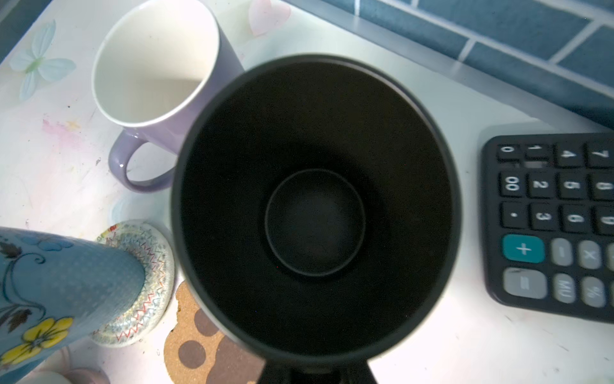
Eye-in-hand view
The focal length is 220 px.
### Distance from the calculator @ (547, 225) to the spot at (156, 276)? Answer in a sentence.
As the crow flies, the spot at (156, 276) to the calculator @ (547, 225) is 31.6 centimeters.

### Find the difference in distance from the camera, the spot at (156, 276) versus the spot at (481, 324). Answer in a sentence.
From the viewpoint, the spot at (156, 276) is farther than the spot at (481, 324) by approximately 4.0 centimeters.

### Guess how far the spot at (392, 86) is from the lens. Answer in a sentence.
Relative to the camera, the spot at (392, 86) sits at a depth of 6.8 centimeters.

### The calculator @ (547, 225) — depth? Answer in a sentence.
The photo places the calculator @ (547, 225) at a depth of 14.9 centimeters.

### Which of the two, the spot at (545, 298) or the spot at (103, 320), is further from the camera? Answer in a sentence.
Of the spot at (545, 298) and the spot at (103, 320), the one sitting further away is the spot at (103, 320).

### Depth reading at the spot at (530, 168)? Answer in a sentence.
From the viewpoint of this photo, the spot at (530, 168) is 15.9 centimeters away.

